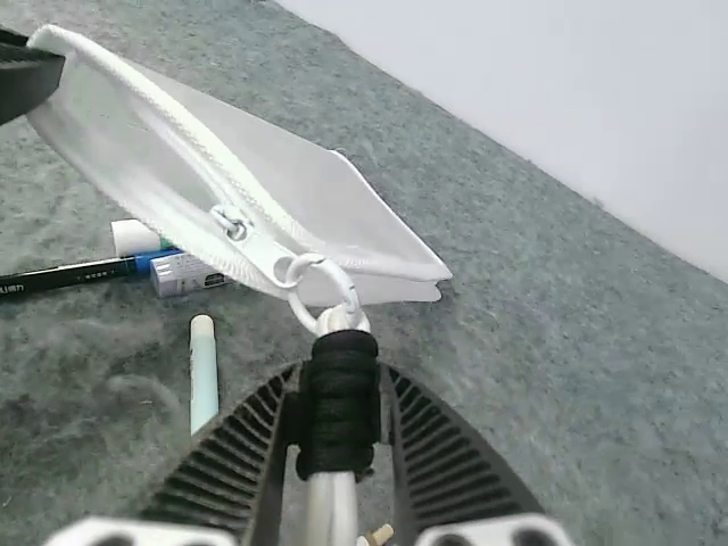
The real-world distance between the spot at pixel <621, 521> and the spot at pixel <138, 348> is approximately twenty-six centimetres.
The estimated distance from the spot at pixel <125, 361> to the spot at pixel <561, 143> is thirty-seven centimetres.
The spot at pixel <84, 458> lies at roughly twenty-one centimetres from the camera.
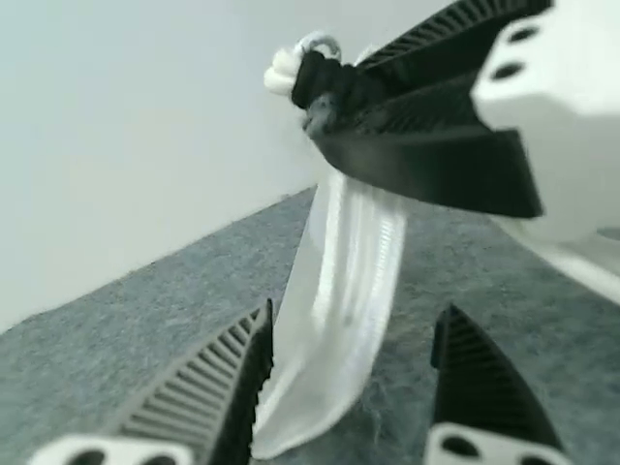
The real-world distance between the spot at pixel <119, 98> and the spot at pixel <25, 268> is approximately nineteen centimetres.
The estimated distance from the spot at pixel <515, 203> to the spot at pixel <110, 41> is thirty-nine centimetres.
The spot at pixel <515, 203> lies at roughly eight centimetres from the camera.
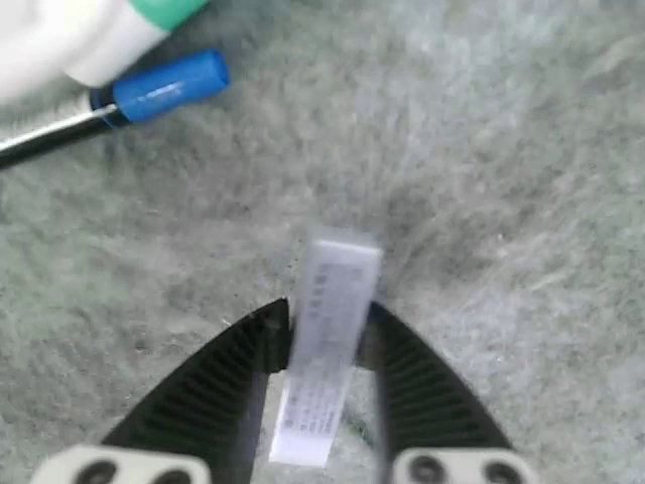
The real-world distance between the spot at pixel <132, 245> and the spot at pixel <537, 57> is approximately twelve centimetres.
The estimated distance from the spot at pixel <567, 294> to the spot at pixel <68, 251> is sixteen centimetres.
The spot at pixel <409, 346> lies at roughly eleven centimetres from the camera.
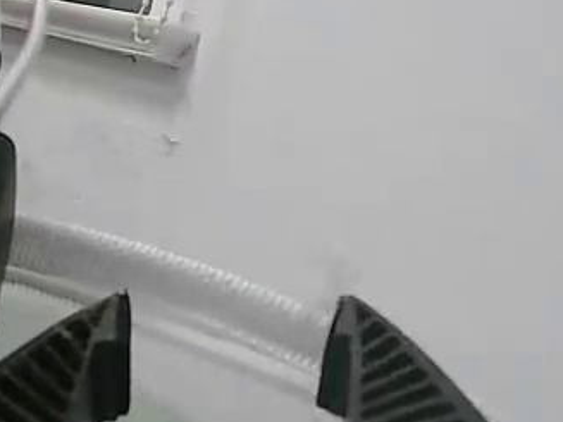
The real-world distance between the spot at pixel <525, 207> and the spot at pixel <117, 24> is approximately thirty-three centimetres.
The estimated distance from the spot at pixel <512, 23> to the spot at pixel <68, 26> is thirty-five centimetres.
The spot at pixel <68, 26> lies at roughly sixty-one centimetres from the camera.
